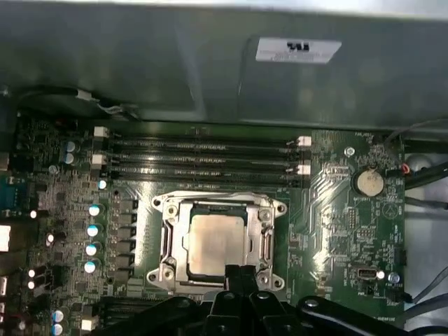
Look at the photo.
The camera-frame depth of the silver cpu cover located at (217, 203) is 21 centimetres.
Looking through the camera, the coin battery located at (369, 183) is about 21 centimetres away.
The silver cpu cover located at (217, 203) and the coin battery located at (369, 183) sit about 11 centimetres from each other.
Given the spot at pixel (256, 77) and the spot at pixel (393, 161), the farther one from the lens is the spot at pixel (393, 161).
